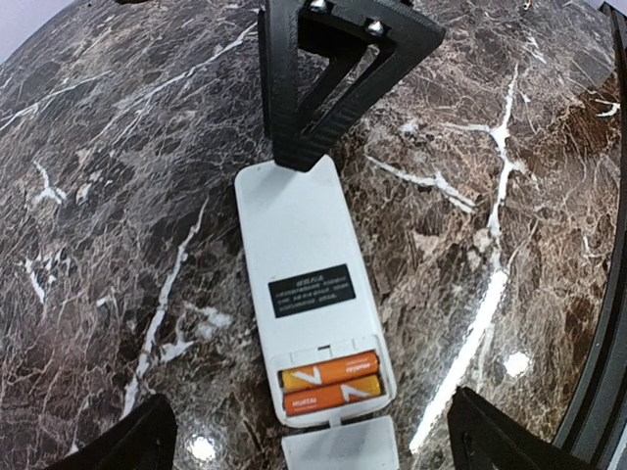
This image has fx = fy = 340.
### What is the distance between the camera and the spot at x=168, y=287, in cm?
Estimated at 17.1 cm.

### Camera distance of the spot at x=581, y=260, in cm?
It's about 16.2 cm away.

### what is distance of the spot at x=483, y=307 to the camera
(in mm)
Maybe 158 mm.

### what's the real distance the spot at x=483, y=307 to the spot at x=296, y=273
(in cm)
It's about 10.0 cm.

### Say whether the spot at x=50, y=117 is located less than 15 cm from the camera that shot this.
No

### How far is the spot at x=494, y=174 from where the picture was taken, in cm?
Its depth is about 18.6 cm.

